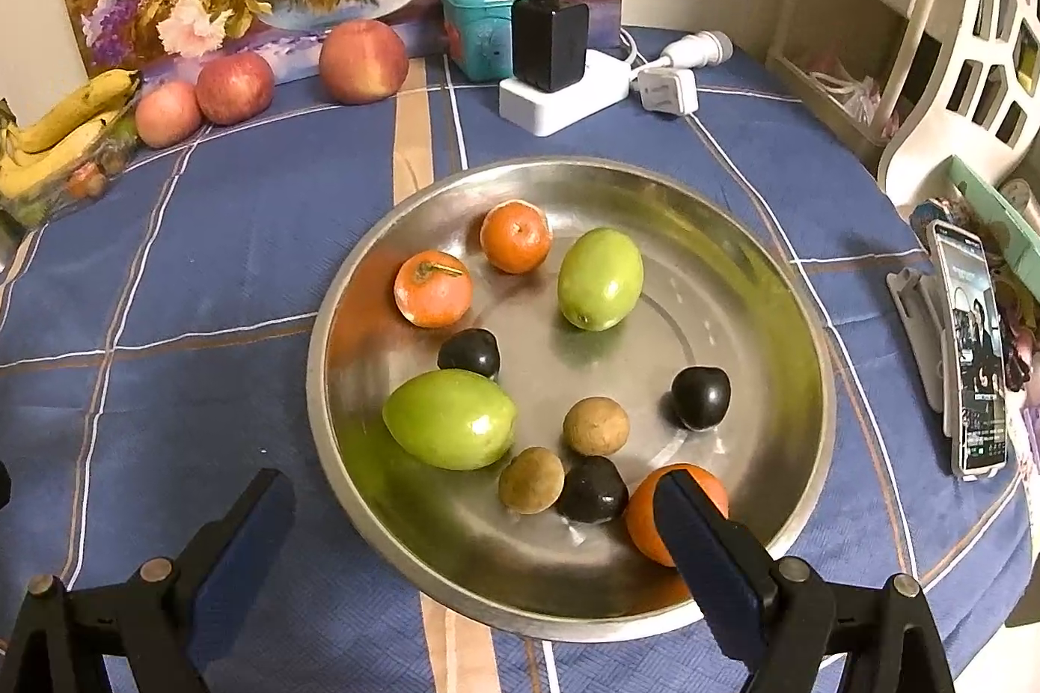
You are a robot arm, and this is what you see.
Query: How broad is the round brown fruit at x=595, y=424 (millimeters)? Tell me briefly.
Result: The true width of the round brown fruit at x=595, y=424 is 26 mm.
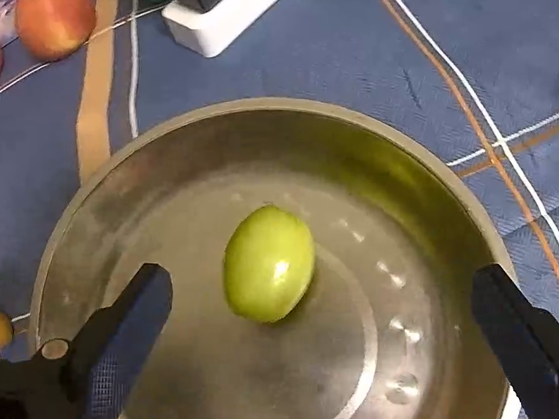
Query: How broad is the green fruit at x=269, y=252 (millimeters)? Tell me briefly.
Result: The true width of the green fruit at x=269, y=252 is 40 mm.
